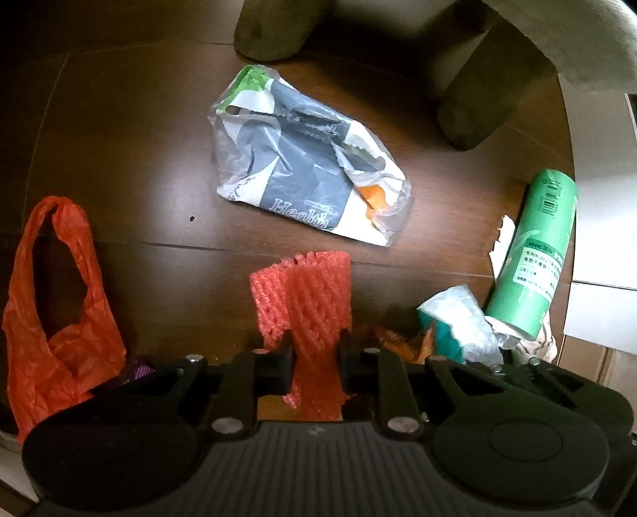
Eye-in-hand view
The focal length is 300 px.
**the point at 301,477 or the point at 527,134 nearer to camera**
point at 301,477

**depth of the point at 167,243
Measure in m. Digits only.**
0.157

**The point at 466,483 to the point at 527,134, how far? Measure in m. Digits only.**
0.295

